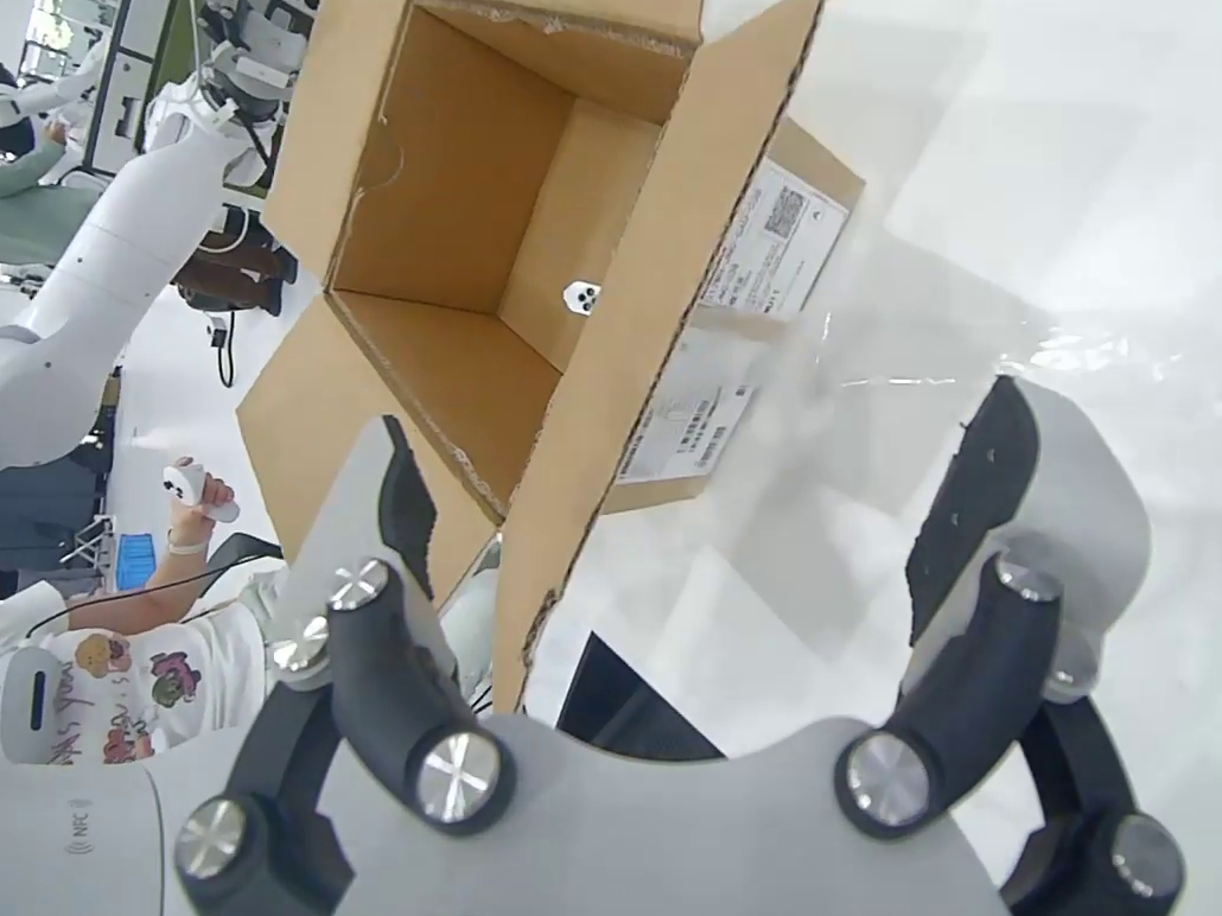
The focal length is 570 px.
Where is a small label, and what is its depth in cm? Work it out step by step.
Pixel: (785, 226)
Edge pixels: (744, 311), (807, 184)
Size in pixels = sqrt((807 - 744)^2 + (311 - 184)^2) = 142 px
Real size ≈ 7.4 cm
Distance = focal length * real size / size in pixels = 570 * 7.4 / 142 = 29.7 cm
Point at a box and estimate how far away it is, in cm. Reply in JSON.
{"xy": [527, 121], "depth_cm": 47.5}
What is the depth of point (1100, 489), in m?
0.079
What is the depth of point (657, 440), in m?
0.324
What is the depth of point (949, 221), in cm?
30.4
